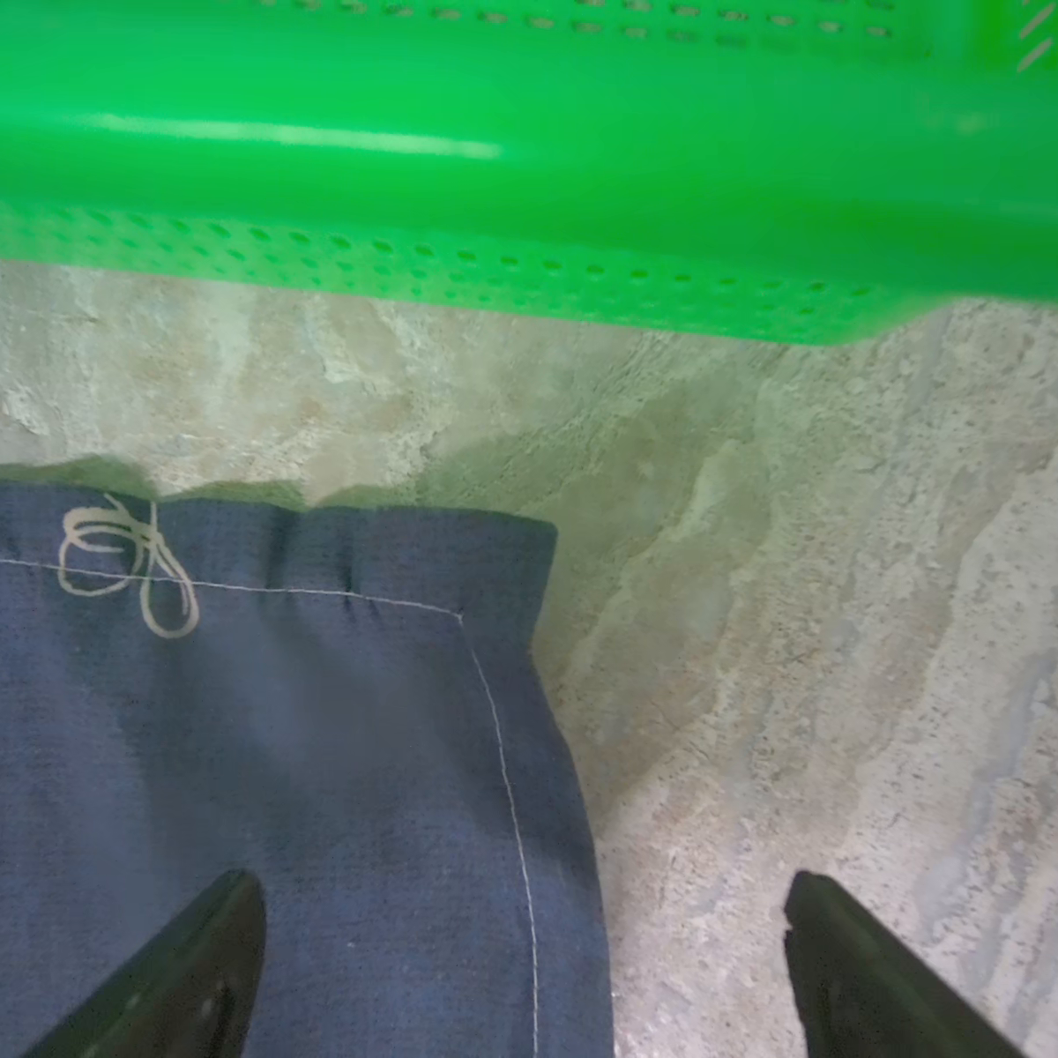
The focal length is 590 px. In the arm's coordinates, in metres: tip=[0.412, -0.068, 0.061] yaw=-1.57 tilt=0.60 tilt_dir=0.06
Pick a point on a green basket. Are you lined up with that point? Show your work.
Green basket: pixel (780, 170)
Spot straight below the gripper: (538, 813)
Error right in the image ≈ 0.021 m
Error up in the image ≈ 0.072 m
Image right, in the arm's axes = (cos(yaw), sin(yaw)) = (cos(-1.57), sin(-1.57)) = (0.001, -1.000)
Image up, in the arm's axes = (-sin(yaw), cos(yaw)) = (1.000, 0.001)
Move = error right × image right + error up × image up = 0.021 × (0.001, -1.000) + 0.072 × (1.000, 0.001) = (0.072, -0.021) m
New position = tip + move = (0.412, -0.068) + (0.072, -0.021) = (0.484, -0.089) m
Length of the move = √(0.072² + (-0.021)²) = 0.075 m
Lined up (within 0.02 m)? 0.075 ≥ 0.02, so no
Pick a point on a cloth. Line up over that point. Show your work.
Cloth: pixel (46, 703)
Spot straight below the gripper: (538, 813)
Error right in the image ≈ -0.120 m
Error up in the image ≈ 0.021 m
Image right, in the arm's axes = (cos(yaw), sin(yaw)) = (cos(-1.57), sin(-1.57)) = (0.001, -1.000)
Image up, in the arm's axes = (-sin(yaw), cos(yaw)) = (1.000, 0.001)
Move = error right × image right + error up × image up = -0.120 × (0.001, -1.000) + 0.021 × (1.000, 0.001) = (0.021, 0.120) m
New position = tip + move = (0.412, -0.068) + (0.021, 0.120) = (0.433, 0.052) m
Length of the move = √(0.021² + 0.120²) = 0.122 m
Lined up before the move (within 0.02 m)? 0.122 ≥ 0.02, so no
